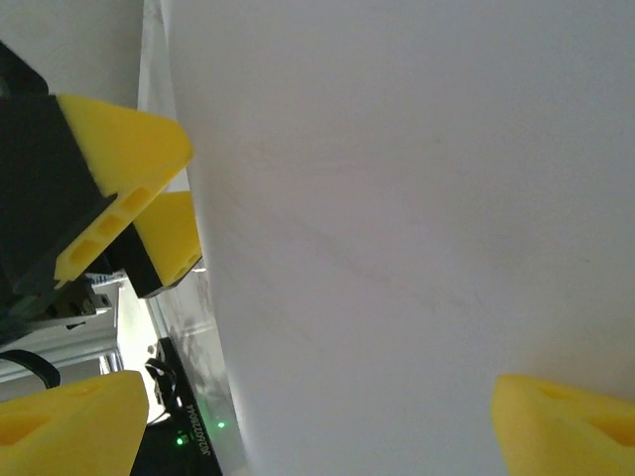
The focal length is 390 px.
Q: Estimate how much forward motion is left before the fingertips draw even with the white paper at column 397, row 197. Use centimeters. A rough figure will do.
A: Close to 5 cm.
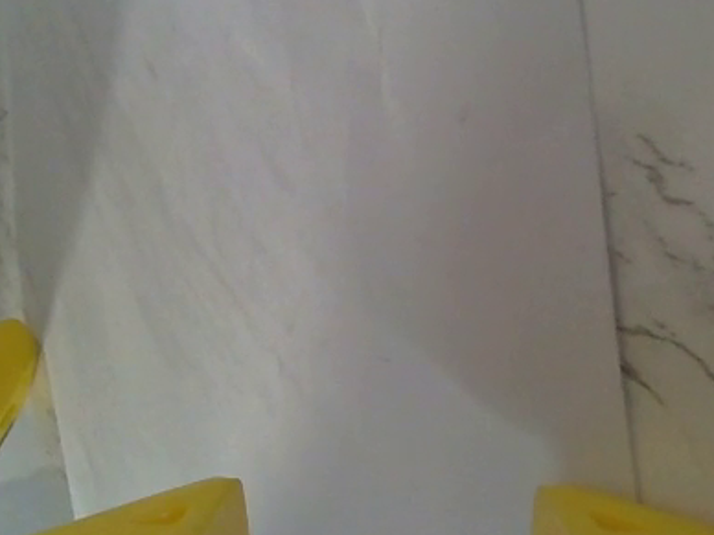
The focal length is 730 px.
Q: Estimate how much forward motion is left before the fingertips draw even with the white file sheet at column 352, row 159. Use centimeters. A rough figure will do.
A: Close to 4 cm.
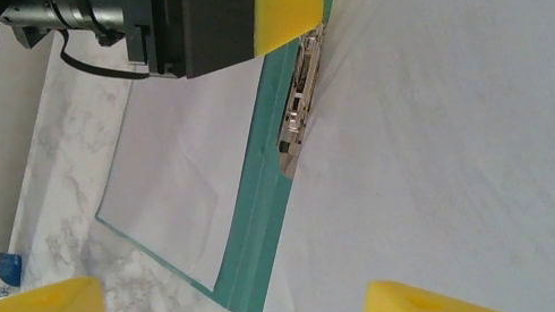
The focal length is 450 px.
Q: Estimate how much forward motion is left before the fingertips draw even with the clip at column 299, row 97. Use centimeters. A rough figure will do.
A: Close to 21 cm.
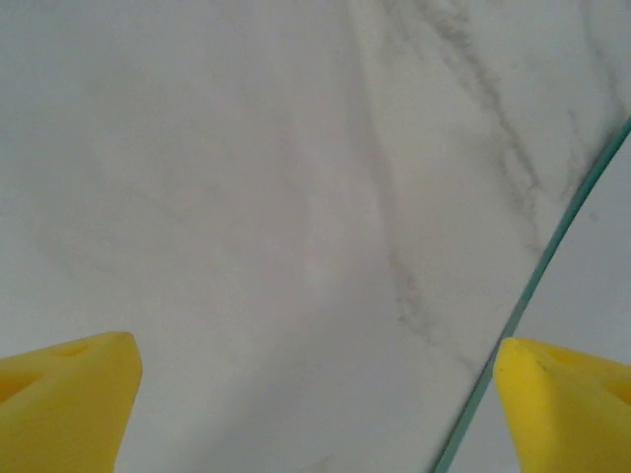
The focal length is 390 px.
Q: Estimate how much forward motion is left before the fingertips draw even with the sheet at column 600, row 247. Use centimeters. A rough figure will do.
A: Close to 14 cm.
